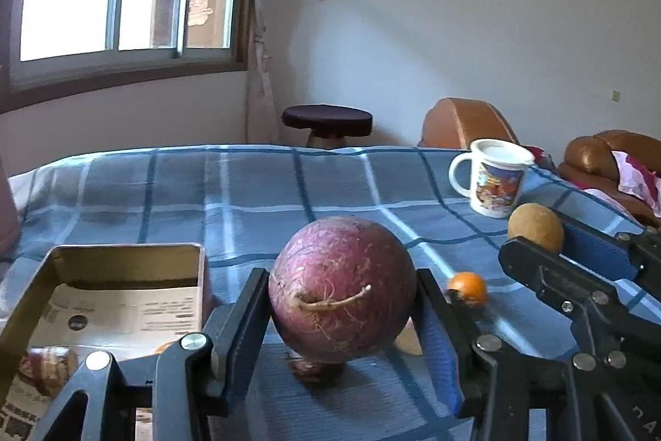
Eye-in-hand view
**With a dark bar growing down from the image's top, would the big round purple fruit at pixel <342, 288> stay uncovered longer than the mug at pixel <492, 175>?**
Yes.

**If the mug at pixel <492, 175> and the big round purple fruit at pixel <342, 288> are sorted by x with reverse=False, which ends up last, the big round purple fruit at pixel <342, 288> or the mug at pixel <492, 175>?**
The mug.

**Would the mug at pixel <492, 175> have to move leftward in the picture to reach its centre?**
Yes.

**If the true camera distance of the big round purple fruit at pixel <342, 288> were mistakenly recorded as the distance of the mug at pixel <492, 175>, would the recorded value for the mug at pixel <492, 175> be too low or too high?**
Too low.

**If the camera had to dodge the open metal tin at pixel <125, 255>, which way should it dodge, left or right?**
Right.

